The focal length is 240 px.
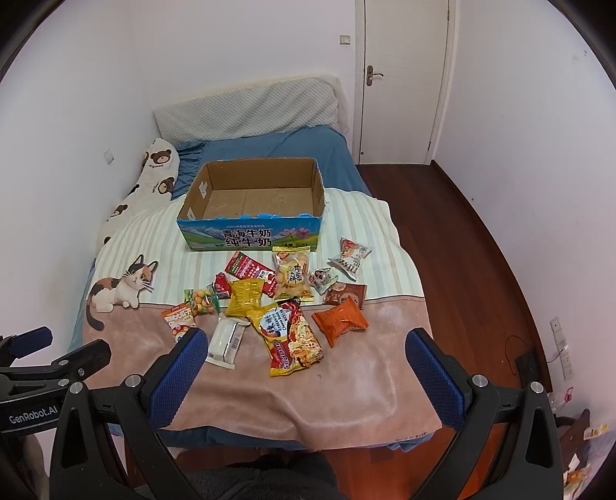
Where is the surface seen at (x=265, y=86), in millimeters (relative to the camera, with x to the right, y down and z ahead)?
(-310, -1325, 1453)

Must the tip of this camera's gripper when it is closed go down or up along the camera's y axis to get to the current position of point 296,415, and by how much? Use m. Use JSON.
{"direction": "down", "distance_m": 0.259}

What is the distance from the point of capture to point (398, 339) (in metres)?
0.47

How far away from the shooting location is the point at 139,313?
504 mm

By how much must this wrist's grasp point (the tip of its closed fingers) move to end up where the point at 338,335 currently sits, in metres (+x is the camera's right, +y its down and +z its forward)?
(0.068, 0.122, 0.341)

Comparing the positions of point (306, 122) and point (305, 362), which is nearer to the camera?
point (305, 362)

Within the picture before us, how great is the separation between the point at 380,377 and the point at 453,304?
120.6 cm

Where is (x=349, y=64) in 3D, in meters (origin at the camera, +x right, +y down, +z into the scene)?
(0.353, -1.554, 1.394)

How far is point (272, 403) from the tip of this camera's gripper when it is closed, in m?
0.36

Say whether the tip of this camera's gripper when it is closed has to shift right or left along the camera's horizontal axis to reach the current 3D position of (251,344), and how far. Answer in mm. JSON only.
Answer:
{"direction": "left", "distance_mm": 112}

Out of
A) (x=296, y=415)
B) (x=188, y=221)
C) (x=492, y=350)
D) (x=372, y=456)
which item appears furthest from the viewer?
(x=492, y=350)

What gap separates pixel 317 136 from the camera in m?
1.62

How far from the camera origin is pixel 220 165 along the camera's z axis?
65.7 centimetres

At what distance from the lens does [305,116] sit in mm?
1690

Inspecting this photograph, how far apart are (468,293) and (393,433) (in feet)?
4.46

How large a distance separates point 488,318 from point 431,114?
1867 millimetres

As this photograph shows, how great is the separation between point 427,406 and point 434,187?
82.93 inches

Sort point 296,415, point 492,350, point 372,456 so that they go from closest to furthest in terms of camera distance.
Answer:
point 296,415 → point 372,456 → point 492,350

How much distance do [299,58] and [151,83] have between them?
4.015ft

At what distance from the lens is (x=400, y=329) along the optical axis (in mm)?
481

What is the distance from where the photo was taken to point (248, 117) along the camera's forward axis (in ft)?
5.38

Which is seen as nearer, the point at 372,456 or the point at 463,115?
the point at 372,456

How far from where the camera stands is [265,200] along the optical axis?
2.297ft

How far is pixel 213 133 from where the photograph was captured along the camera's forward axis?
1.69 metres

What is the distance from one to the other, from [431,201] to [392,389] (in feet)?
6.16

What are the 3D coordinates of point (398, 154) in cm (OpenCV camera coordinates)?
(94.8, -107.0, 212.7)

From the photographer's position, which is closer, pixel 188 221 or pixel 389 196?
pixel 188 221
